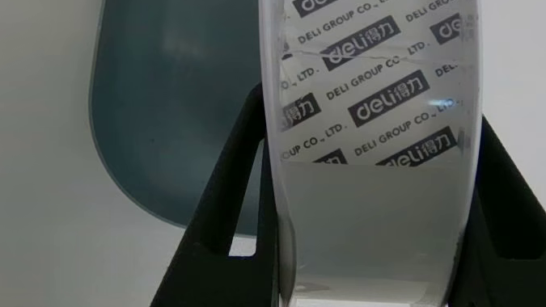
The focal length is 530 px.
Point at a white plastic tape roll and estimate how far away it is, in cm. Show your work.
Location: (372, 65)
Endpoints: (265, 101), (480, 96)
Apparent size = sqrt((480 - 265)**2 + (101 - 96)**2) = 215 px
Real size ~ 3.2 cm
Depth = focal length * real size / apparent size = 530 * 3.2 / 215 = 7.9 cm
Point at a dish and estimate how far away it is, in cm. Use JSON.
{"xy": [166, 65], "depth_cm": 19.8}
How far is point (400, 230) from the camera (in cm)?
8.2
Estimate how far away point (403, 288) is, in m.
0.087
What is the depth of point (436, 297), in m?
0.088
